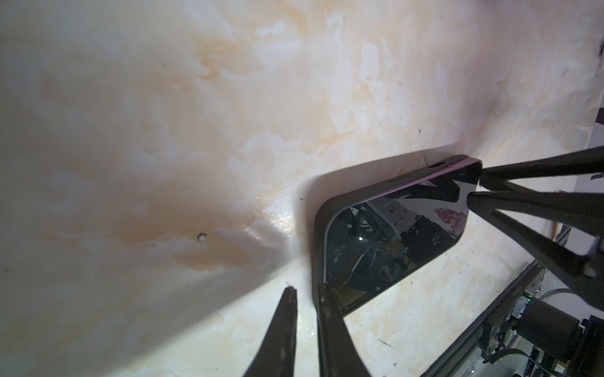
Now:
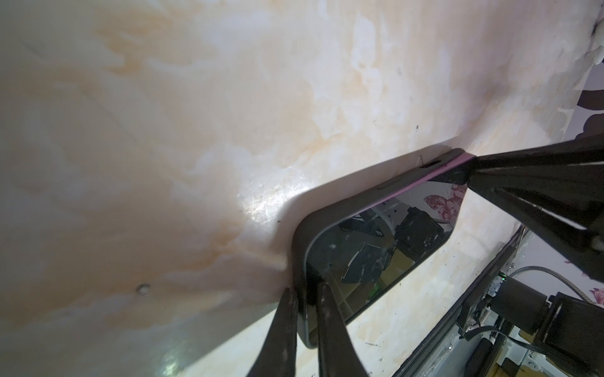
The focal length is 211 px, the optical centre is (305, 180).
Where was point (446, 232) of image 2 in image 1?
[455, 232]
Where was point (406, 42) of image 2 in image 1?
[405, 61]
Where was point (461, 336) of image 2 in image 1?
[486, 361]
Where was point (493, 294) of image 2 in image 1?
[518, 316]
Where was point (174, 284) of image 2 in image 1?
[222, 237]
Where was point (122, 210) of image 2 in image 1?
[196, 172]
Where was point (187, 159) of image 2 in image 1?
[239, 140]
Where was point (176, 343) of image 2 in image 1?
[218, 290]
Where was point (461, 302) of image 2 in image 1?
[482, 320]
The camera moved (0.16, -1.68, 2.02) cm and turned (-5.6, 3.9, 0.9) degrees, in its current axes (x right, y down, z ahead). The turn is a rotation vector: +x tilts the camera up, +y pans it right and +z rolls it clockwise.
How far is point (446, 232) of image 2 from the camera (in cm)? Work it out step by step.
Same point in image 1: (455, 232)
Lens distortion: small
With the camera's turn undone = (455, 232) rotated by (5.6, -3.9, -0.9) degrees = (433, 207)
Parallax in y = 207 − 232 = -25 px
Pixels from centre = 207 − 180 = 27 px
Depth = (focal length × move down − pixels from centre × move ahead) / parallax = (211 × (-1.68) − 27 × 2.02) / (-25) = (-354.48 − 54.54) / (-25) = -409.02 / (-25) = 16.4 cm
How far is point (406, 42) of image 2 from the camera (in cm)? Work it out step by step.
Same point in image 1: (405, 61)
Lens distortion: small, but non-square pixels can throw off triangulation
Depth ≈ 9.5 cm
